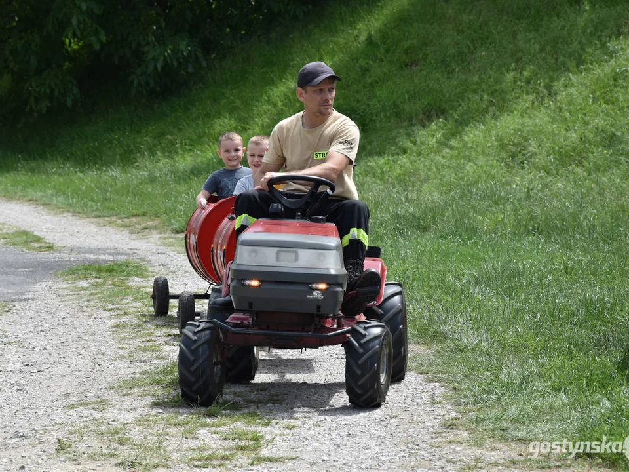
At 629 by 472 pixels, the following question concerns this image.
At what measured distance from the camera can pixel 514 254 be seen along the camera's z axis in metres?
19.5

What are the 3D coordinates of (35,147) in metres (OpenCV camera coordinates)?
(-7.64, -2.43, 50.82)

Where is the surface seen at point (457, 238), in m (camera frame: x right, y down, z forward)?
(1.74, 0.03, 22.57)

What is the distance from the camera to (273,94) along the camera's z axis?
45.2m

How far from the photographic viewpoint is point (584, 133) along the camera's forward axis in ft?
105

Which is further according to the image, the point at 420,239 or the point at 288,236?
the point at 420,239

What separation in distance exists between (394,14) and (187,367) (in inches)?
1431

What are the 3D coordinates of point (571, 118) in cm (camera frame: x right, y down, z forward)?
(461, -210, 3342)

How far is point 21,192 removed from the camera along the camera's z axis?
38.4 metres

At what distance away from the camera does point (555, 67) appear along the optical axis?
123ft

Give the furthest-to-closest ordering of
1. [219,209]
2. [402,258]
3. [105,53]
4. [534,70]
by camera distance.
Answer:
1. [105,53]
2. [534,70]
3. [402,258]
4. [219,209]

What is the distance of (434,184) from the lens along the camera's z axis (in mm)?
30445

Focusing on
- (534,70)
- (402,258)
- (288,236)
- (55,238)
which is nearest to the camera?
(288,236)

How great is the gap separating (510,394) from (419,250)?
33.7 feet

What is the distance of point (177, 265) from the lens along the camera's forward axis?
22025mm

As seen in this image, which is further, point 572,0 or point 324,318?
point 572,0

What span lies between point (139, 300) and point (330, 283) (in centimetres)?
792

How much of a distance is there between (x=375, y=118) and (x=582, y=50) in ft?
15.3

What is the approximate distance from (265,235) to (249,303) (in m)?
0.41

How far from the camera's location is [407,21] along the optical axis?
1784 inches

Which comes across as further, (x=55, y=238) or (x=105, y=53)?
(x=105, y=53)

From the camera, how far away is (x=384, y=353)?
10.9 meters

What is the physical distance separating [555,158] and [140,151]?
1623cm
